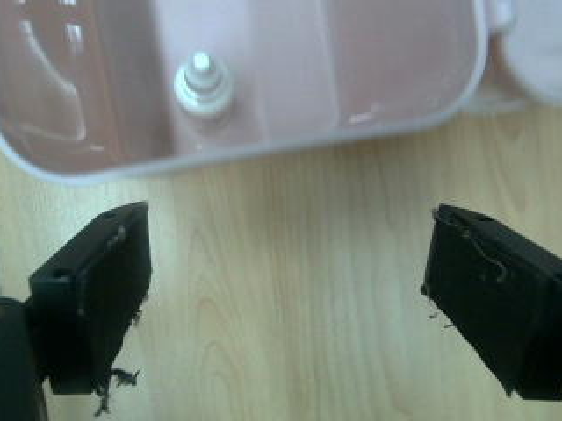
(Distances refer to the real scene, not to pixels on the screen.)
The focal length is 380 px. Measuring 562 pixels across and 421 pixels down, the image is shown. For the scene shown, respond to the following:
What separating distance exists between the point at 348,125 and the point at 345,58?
0.042 meters

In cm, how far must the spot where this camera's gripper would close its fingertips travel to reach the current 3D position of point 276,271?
14.3

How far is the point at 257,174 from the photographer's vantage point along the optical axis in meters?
0.246

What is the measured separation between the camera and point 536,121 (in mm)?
273

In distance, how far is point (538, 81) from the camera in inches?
5.75

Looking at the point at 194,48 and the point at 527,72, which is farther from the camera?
the point at 194,48

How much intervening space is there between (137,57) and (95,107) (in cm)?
4.1

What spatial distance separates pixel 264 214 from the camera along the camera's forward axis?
0.248 metres

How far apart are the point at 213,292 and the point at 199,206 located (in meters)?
0.057

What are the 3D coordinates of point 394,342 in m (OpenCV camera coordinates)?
(0.077, 0.091, 0.269)

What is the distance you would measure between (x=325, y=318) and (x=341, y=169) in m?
0.100

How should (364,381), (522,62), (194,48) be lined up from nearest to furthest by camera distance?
(522,62) → (194,48) → (364,381)

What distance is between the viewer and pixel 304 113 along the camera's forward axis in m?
0.245

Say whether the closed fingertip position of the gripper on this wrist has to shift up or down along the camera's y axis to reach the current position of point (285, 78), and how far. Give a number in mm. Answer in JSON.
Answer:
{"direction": "up", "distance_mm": 90}

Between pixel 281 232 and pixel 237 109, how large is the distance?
0.083 metres

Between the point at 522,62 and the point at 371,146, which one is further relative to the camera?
the point at 371,146

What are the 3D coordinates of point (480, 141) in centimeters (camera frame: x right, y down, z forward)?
(13.4, -4.7, 26.8)

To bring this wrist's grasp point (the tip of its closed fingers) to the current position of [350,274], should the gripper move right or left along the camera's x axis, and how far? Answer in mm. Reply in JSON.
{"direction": "right", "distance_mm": 46}

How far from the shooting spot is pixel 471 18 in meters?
0.132

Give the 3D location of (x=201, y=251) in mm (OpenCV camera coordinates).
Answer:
(-52, 27, 243)

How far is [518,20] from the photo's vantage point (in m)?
0.138

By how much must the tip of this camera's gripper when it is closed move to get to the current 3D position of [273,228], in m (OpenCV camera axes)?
(-0.005, 0.006, 0.137)

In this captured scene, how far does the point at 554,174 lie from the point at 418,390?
0.177m

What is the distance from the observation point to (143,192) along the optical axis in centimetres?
23.5

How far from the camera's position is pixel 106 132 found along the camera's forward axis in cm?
22.4

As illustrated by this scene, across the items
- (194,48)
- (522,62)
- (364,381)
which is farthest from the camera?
(364,381)
